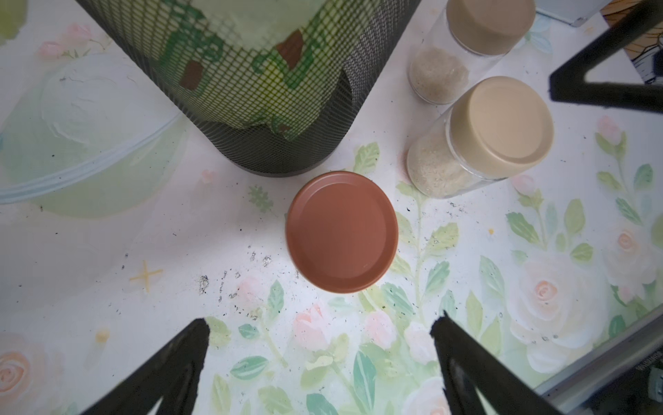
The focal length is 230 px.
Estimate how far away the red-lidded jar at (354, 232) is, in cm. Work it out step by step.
Real size ≈ 7.9 cm
Edge pixels: (285, 232), (398, 232)
Apparent size = 398 - 285 = 113 px
Depth = focal length × real size / apparent size = 230 × 7.9 / 113 = 16.1 cm
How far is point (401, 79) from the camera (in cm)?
32.8
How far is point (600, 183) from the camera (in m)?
0.327
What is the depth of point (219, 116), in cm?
16.0
